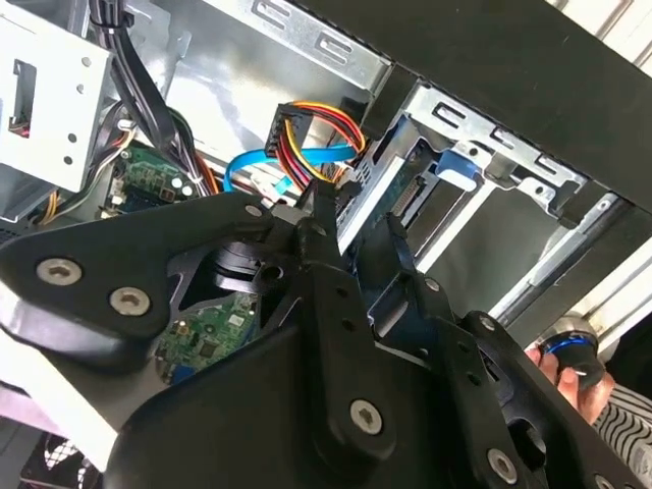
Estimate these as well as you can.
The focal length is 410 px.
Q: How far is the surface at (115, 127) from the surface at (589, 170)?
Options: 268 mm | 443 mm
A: 268 mm
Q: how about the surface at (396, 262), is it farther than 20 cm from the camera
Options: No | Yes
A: No
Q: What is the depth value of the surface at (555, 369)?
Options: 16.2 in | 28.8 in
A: 16.2 in
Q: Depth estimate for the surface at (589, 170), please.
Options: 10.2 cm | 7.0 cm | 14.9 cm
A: 14.9 cm
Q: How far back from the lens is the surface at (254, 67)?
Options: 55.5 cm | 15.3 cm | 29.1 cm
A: 29.1 cm
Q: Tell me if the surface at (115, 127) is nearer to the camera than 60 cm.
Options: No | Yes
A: Yes
